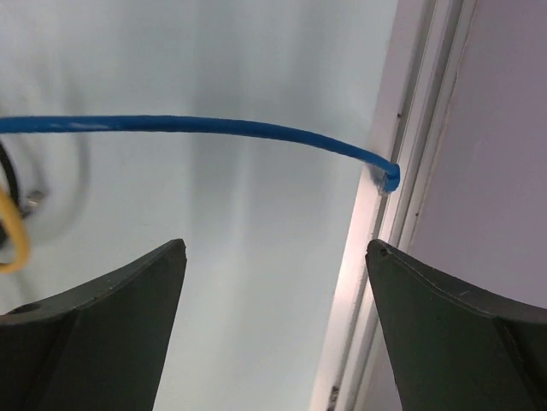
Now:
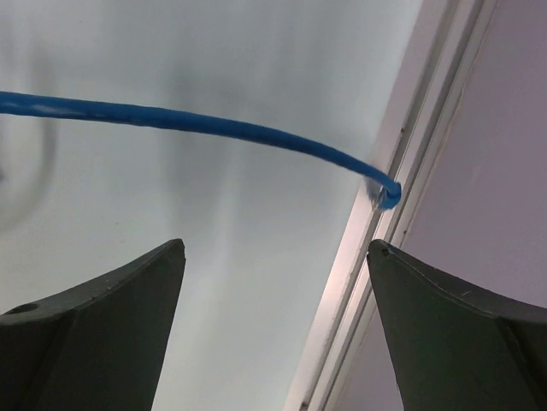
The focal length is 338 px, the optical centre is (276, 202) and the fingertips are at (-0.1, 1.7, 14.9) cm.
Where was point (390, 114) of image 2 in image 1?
[383, 101]
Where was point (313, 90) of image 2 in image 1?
[307, 88]
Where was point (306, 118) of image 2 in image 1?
[303, 114]
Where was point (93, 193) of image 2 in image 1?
[125, 197]
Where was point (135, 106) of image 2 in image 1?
[149, 116]
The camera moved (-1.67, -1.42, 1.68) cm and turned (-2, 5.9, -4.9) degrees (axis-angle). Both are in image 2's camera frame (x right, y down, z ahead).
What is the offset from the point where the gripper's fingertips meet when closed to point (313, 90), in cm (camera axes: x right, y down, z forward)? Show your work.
In image 1: (307, 88)
Lens distortion: small
Without the rotation = (307, 88) rotated by (2, -5.9, 4.9) degrees = (282, 77)
Parallax in x = 282 − 313 = -31 px
Pixels from centre = 282 − 276 = 6 px
Depth = (focal length × move right − pixels from centre × move ahead) ÷ parallax = (338 × (-1.67) − 6 × 1.68) ÷ (-31) = (-564.46 − 10.08) ÷ (-31) = -574.54 ÷ (-31) = 18.5 cm
Right of the camera = (x − centre x) × depth ÷ focal length = (313 − 276) × 18.5 ÷ 338 = 2.0 cm
Down from the camera = (y − centre y) × depth ÷ focal length = (90 − 202) × 18.5 ÷ 338 = -6.1 cm
From the fingertips = (right, down, depth) − fingertips = (2.0, -6.1, 18.5) − (-0.1, 1.7, 14.9) = (2.1, -7.8, 3.6) cm
Would the fingertips close on that exact spot? no
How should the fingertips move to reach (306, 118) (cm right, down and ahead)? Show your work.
In image 1: (303, 114)
Lens distortion: small
Without the rotation = (303, 114) rotated by (2, -5.9, 4.9) degrees = (276, 103)
Parallax in x = 276 − 306 = -30 px
Pixels from centre = 276 − 276 = 0 px
Depth = (focal length × move right − pixels from centre × move ahead) ÷ parallax = (338 × (-1.67) − 0 × 1.68) ÷ (-30) = (-564.46 − 0) ÷ (-30) = -564.46 ÷ (-30) = 18.8 cm
Right of the camera = (x − centre x) × depth ÷ focal length = (306 − 276) × 18.8 ÷ 338 = 1.7 cm
Down from the camera = (y − centre y) × depth ÷ focal length = (118 − 202) × 18.8 ÷ 338 = -4.7 cm
From the fingertips = (right, down, depth) − fingertips = (1.7, -4.7, 18.8) − (-0.1, 1.7, 14.9) = (1.8, -6.4, 3.9) cm
Would the fingertips close on that exact spot? no
